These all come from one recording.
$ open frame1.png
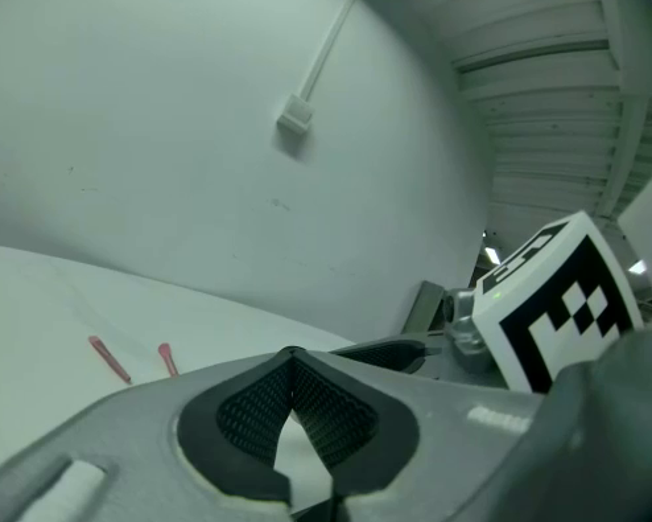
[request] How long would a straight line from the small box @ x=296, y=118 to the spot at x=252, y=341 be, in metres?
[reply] Looks like 0.598 meters.
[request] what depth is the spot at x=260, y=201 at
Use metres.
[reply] Approximately 0.539 meters.
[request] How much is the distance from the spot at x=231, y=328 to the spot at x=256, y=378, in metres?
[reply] Around 0.398 meters.
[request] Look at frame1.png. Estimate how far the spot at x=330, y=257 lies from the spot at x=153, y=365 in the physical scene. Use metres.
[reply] They're about 0.609 meters apart.
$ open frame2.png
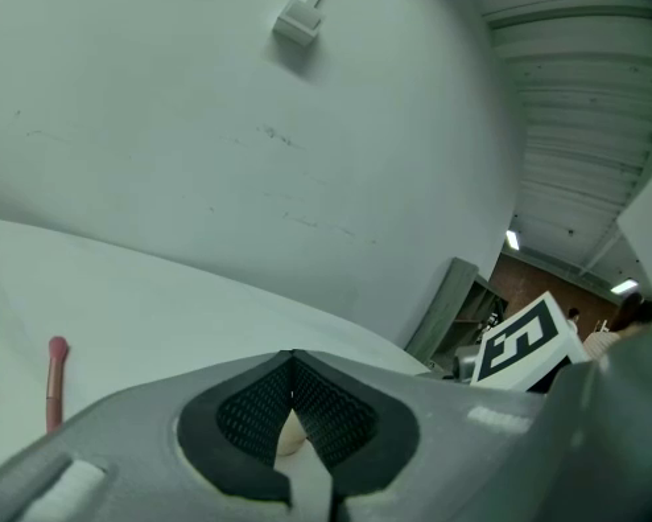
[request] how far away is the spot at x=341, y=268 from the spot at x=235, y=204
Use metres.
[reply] It comes to 0.340 meters.
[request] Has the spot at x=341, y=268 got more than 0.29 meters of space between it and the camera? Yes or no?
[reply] yes
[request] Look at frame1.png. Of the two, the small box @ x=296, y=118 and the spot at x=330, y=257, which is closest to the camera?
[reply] The closer one is the small box @ x=296, y=118.
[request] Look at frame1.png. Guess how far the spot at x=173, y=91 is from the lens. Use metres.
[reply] I'd say 0.322 meters.
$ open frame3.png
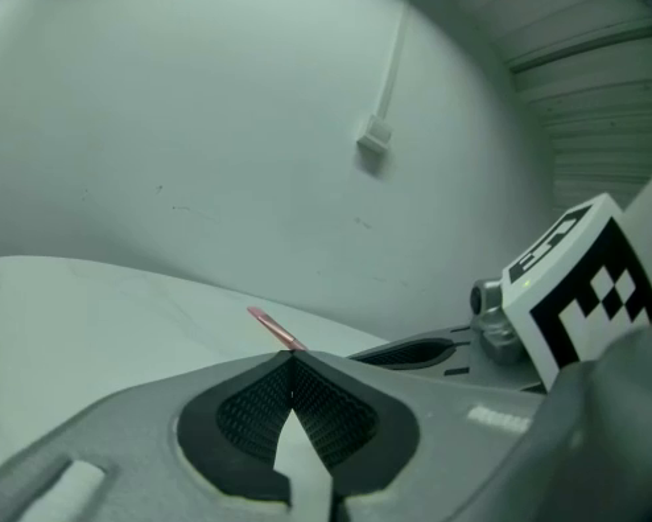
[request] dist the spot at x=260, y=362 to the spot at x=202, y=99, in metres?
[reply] Roughly 0.636 meters.
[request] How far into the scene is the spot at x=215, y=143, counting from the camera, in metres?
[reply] Close to 0.424 meters.
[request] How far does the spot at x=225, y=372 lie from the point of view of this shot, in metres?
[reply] Roughly 0.072 meters from the viewpoint.
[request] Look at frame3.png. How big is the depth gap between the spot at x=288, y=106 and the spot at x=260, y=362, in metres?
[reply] It's 0.375 meters farther away.
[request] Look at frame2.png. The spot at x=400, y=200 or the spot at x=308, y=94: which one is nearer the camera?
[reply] The spot at x=308, y=94.
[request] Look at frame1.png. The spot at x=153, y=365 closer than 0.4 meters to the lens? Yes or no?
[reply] yes
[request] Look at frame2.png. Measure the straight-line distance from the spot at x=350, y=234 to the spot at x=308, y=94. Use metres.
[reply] The distance is about 0.364 meters.
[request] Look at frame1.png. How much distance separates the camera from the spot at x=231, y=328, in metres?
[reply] I'd say 0.408 meters.
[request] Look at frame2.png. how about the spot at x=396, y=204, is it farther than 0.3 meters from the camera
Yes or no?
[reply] yes
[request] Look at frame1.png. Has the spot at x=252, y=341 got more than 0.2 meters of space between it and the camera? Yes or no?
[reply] yes
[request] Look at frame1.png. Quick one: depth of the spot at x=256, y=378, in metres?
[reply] Looks like 0.071 meters.
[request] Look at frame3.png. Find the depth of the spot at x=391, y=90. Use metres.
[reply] The spot at x=391, y=90 sits about 0.554 meters away.
